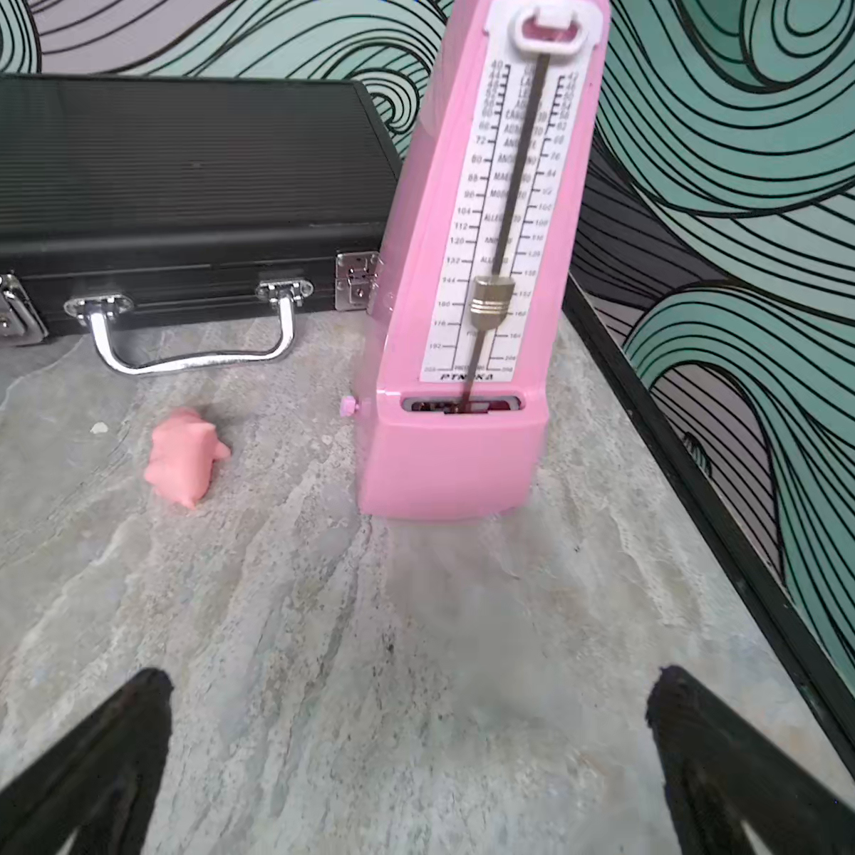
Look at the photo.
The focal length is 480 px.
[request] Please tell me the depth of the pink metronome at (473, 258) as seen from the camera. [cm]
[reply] 18.4 cm or so.
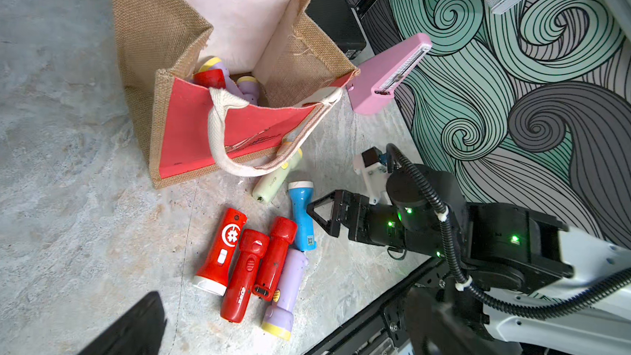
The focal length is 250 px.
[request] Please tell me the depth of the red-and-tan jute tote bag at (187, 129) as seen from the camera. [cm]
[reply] 27.8 cm or so.
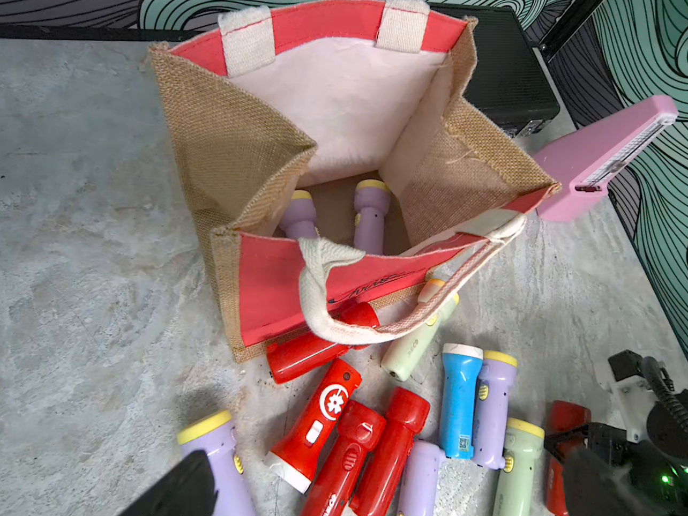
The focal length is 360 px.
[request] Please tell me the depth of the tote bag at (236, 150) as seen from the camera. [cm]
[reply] 26.8 cm or so.
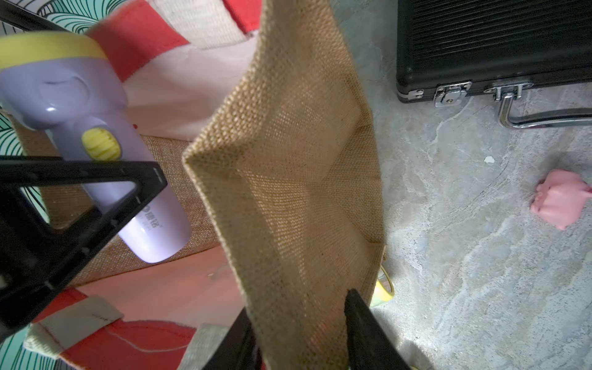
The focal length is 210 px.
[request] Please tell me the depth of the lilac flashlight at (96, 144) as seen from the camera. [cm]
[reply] 11.4 cm or so.
